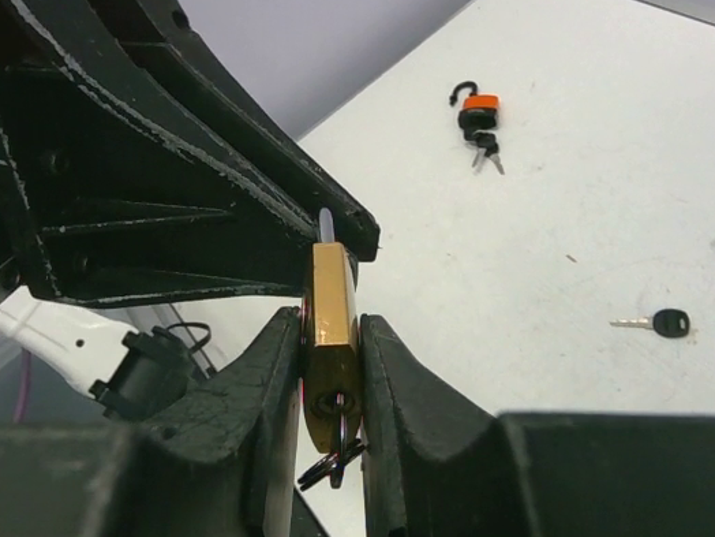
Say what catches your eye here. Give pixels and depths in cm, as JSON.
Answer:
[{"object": "orange-and-black padlock", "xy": [475, 107], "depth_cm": 71.1}]

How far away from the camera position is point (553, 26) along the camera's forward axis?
0.778m

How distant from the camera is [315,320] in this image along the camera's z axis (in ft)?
0.406

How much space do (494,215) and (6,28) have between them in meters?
0.576

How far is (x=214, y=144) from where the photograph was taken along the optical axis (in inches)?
5.53

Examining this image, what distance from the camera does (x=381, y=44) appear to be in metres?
0.858

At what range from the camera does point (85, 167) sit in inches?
5.59

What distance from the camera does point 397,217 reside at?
68.5 cm

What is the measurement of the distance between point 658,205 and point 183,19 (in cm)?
56.1

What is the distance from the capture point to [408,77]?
0.807 metres

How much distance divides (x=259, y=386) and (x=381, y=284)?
551 millimetres

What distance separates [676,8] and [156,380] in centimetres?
74.4

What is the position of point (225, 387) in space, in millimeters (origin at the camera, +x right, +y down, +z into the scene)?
(-21, 19, 94)

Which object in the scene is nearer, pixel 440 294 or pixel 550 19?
pixel 440 294

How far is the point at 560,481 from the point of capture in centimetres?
3.2

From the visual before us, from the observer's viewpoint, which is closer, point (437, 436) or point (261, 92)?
point (437, 436)

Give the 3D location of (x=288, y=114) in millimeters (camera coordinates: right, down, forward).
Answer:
(-98, -218, 829)

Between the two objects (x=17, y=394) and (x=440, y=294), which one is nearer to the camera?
(x=440, y=294)
